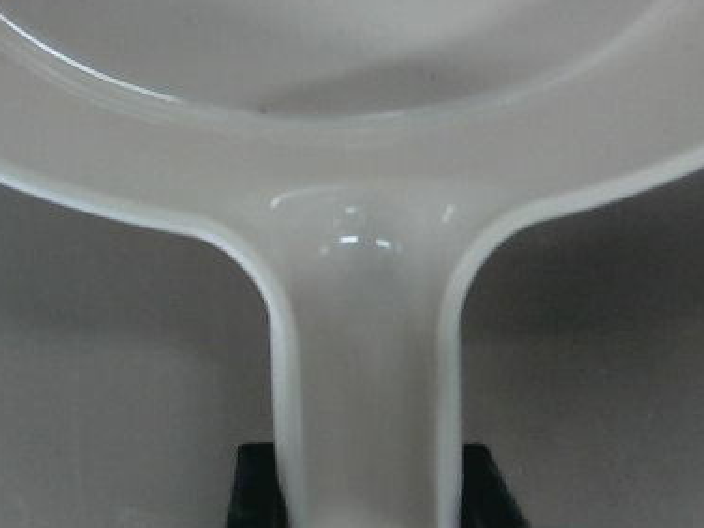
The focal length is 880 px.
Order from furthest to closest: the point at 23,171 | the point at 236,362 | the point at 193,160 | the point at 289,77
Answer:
the point at 236,362
the point at 289,77
the point at 193,160
the point at 23,171

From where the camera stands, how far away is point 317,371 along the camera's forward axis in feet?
0.491

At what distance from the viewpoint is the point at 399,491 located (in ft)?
0.488

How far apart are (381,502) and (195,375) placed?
0.076 m

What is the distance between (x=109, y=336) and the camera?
207 millimetres

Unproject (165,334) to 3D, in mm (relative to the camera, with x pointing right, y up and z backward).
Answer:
(-45, -17, -208)

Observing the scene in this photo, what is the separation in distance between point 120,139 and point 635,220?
0.119 meters

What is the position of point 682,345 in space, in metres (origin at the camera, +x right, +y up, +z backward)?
(0.080, -0.020, -0.217)

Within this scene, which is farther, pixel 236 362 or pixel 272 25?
pixel 236 362

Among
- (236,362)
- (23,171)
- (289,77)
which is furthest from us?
(236,362)

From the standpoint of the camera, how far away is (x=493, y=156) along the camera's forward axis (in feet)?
0.553

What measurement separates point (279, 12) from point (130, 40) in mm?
32

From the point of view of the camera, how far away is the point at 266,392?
0.701 ft

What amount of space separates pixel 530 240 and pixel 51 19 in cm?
11.8

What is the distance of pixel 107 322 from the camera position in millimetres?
207

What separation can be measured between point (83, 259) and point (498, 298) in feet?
0.324

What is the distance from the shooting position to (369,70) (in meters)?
0.191

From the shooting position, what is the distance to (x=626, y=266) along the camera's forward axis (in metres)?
0.211

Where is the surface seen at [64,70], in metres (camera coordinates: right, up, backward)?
(-0.061, 0.041, -0.184)

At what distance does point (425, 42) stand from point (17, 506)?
0.150 metres

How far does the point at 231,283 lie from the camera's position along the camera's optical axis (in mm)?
206

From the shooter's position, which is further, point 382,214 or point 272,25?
point 272,25

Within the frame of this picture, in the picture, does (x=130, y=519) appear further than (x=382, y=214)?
Yes
